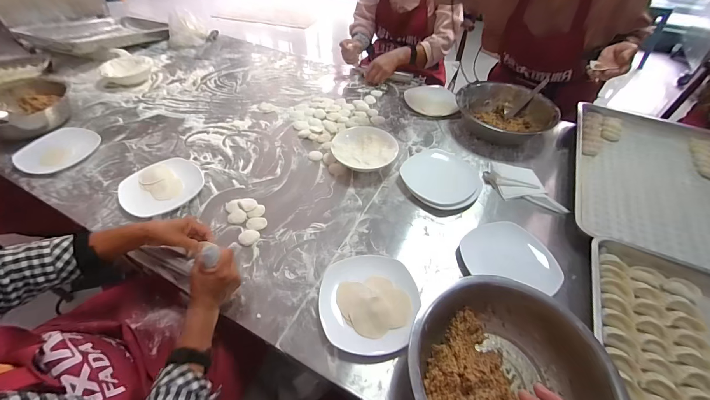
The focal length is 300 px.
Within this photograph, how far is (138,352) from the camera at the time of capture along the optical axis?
0.510 meters

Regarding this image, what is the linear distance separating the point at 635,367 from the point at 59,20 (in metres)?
2.100

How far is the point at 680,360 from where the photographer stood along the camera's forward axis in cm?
49.0

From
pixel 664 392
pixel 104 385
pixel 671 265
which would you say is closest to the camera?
pixel 104 385

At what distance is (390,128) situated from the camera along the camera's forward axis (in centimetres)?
92.6

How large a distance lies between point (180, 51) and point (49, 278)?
1110 millimetres

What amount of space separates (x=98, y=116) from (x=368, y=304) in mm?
1035

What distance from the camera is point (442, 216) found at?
703 mm

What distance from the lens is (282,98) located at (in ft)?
3.416

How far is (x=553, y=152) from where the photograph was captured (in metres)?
0.876

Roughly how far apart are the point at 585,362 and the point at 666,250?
0.444 m

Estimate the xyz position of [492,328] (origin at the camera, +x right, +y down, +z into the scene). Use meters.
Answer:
(0.245, 0.229, 0.531)

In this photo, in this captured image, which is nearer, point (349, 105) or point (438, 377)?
point (438, 377)

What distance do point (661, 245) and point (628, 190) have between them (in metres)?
0.159

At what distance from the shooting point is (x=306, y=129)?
916 mm

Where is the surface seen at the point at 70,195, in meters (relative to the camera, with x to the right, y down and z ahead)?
(-0.687, -0.011, 0.723)

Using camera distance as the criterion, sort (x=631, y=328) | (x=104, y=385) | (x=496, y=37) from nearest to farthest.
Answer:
(x=104, y=385)
(x=631, y=328)
(x=496, y=37)

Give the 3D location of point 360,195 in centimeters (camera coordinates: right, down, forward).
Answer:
(1.3, -1.2, 74.5)

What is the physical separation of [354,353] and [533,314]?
11.97 inches

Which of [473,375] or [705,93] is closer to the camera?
[473,375]

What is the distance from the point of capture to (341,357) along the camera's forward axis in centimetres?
50.2

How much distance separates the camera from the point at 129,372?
0.459 metres

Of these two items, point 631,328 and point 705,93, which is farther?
point 705,93
